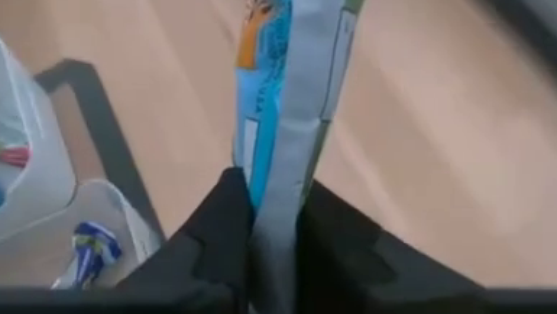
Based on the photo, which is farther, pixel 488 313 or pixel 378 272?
pixel 378 272

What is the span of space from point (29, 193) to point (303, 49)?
0.287 m

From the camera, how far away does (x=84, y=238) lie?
1.060 ft

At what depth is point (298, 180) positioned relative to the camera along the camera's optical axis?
8.9cm

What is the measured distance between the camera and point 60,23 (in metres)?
0.429

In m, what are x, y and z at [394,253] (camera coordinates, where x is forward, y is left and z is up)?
(0.071, -0.016, -0.014)

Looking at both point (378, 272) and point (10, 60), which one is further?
point (10, 60)

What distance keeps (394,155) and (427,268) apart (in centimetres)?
30.1

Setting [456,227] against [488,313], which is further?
[456,227]

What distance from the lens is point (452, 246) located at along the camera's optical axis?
337mm

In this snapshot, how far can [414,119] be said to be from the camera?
1.212 feet

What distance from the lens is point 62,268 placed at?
342 millimetres

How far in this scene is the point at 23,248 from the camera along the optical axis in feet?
1.153

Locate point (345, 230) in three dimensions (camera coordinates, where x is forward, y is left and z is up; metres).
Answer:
(0.077, -0.010, -0.012)

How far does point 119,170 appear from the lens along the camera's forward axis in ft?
1.218

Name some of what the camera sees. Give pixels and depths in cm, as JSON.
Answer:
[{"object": "blue bar", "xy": [282, 34], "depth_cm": 8.4}]

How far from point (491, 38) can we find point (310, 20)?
1.160ft

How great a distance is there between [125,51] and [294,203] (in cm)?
37.1
